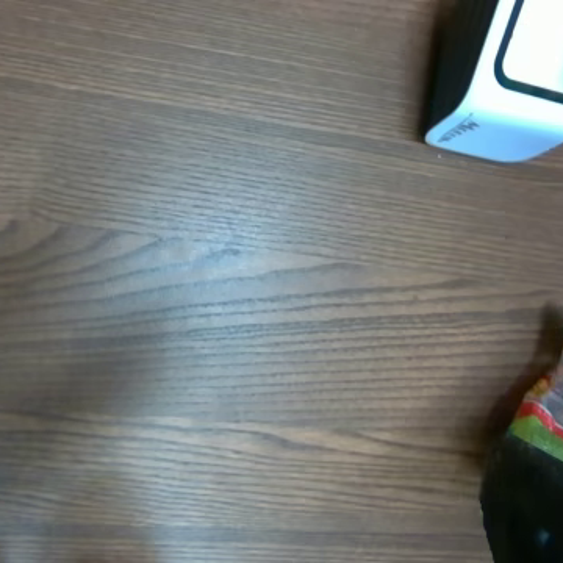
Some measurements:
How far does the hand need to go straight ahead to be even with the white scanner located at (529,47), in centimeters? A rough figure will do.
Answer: 28
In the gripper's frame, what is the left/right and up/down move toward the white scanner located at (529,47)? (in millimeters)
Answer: 202 to the right and 66 up
